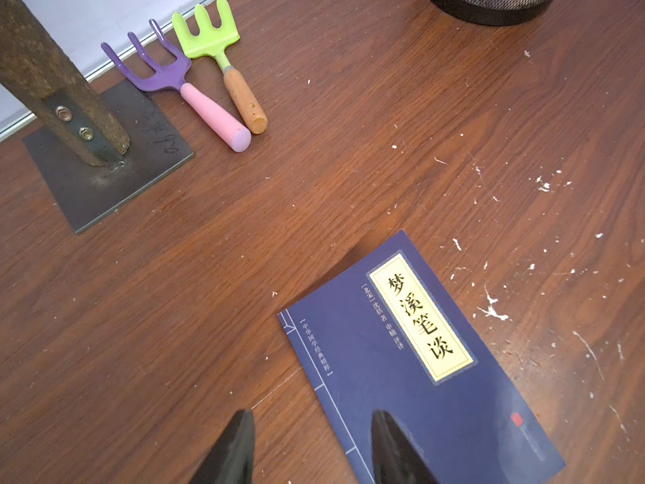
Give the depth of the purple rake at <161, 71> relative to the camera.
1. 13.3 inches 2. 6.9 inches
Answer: 1
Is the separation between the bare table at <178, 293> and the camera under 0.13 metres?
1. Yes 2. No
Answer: 2
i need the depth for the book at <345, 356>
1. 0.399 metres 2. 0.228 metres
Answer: 2
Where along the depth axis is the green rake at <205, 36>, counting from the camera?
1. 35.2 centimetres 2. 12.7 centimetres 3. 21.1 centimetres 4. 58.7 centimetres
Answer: 1
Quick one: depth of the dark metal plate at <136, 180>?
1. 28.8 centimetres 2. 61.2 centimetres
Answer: 1
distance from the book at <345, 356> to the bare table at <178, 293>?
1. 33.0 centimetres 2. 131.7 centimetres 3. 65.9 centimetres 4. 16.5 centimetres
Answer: 4
